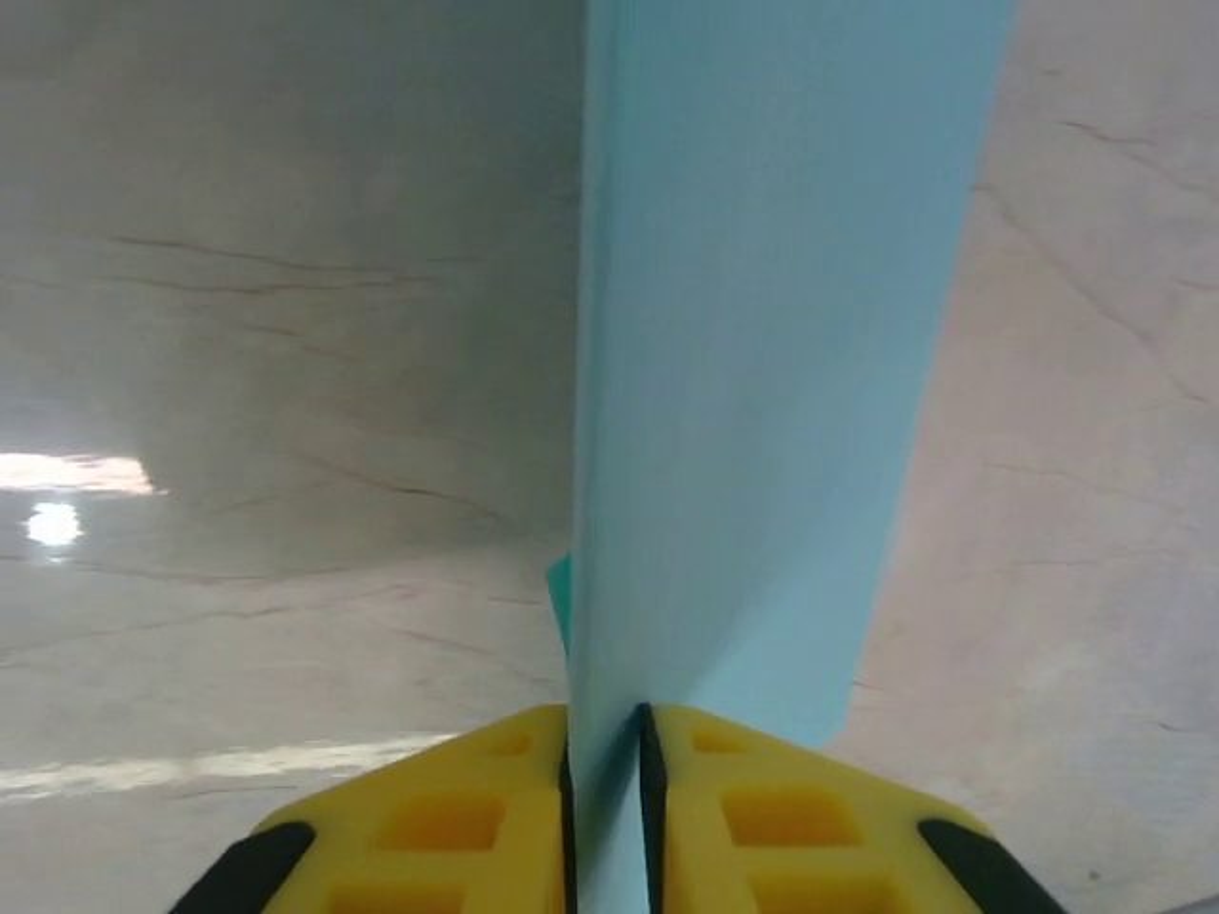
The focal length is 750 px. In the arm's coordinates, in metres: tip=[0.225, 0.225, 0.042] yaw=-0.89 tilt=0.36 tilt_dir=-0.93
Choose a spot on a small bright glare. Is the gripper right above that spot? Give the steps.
Small bright glare: at (52, 524)
Spot straight below the gripper: (612, 741)
Gap right in the image ≈ -0.060 m
Gap up in the image ≈ 0.027 m
Image right, in the arm's axes = (cos(yaw), sin(yaw)) = (cos(-0.89), sin(-0.89)) = (0.629, -0.777)
Image up, in the arm's axes = (-sin(yaw), cos(yaw)) = (0.777, 0.629)
Move = gap right × image right + gap up × image up = -0.060 × (0.629, -0.777) + 0.027 × (0.777, 0.629) = (-0.017, 0.064) m
New position = tip + move = (0.225, 0.225) + (-0.017, 0.064) = (0.208, 0.289) m
Length of the move = √((-0.017)² + 0.064²) = 0.066 m
Lined up (within 0.02 m)? 0.066 ≥ 0.02, so no
